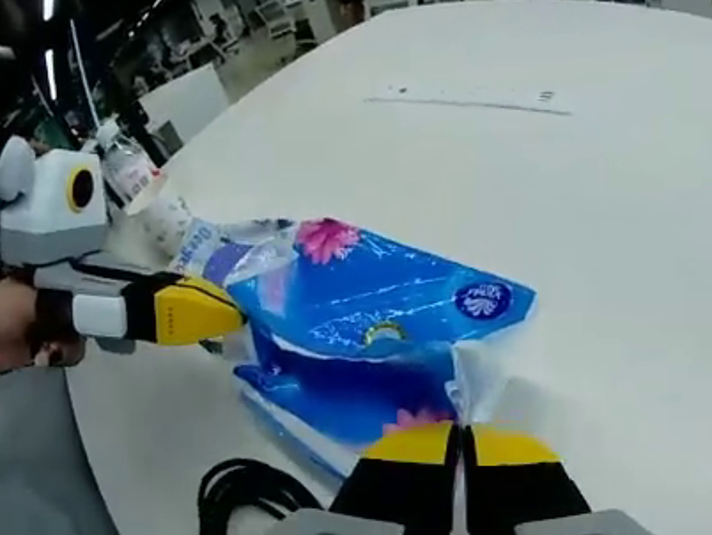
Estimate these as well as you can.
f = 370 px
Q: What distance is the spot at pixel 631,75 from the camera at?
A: 12.6 inches
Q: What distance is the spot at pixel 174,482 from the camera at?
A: 8.9 inches
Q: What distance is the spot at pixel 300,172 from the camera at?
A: 16.6 inches
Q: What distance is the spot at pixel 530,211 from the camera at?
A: 9.8 inches
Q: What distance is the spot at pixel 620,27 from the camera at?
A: 16.8 inches
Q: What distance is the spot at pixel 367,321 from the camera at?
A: 6.0 inches
